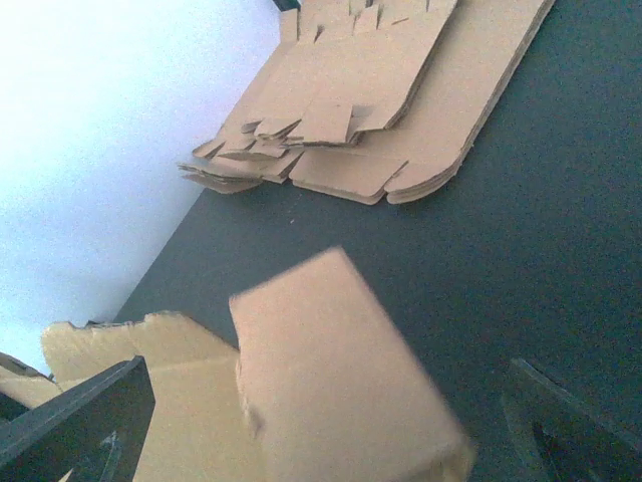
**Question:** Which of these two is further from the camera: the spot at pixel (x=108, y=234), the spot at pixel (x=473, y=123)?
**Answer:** Probably the spot at pixel (x=108, y=234).

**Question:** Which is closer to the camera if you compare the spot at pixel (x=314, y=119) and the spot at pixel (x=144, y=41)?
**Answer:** The spot at pixel (x=314, y=119) is in front.

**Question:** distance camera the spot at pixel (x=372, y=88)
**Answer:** Close to 51.2 cm.

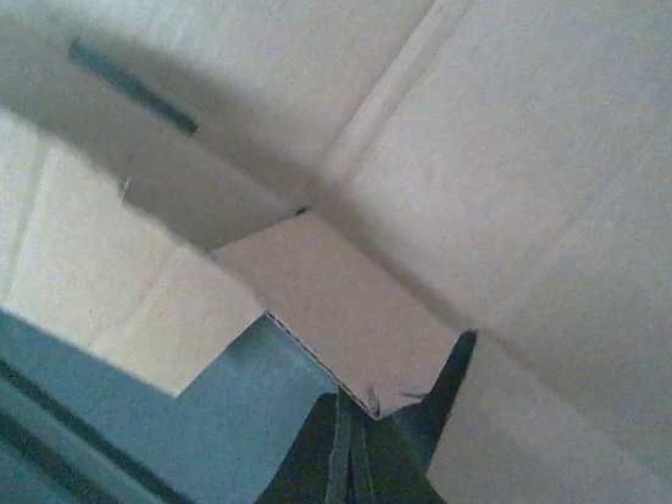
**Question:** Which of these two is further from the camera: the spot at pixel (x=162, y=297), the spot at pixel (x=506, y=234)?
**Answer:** Probably the spot at pixel (x=506, y=234).

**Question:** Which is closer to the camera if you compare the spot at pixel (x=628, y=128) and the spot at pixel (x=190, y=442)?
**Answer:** The spot at pixel (x=628, y=128) is in front.

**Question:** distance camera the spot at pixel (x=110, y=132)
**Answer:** Close to 9.0 cm.

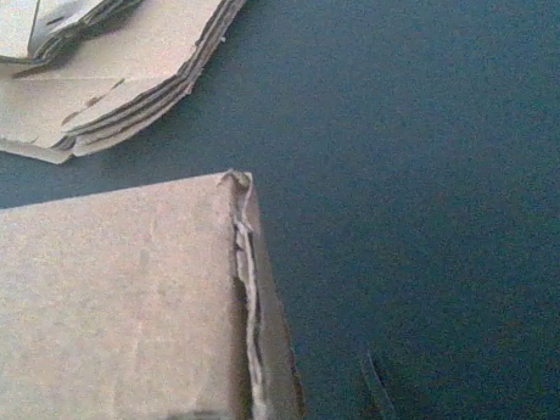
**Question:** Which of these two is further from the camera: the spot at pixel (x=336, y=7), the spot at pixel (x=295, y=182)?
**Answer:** Probably the spot at pixel (x=336, y=7).

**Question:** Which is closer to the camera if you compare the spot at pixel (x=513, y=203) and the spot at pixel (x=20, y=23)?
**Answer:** The spot at pixel (x=513, y=203) is in front.

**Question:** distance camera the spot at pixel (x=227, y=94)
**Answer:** Close to 23.5 cm.

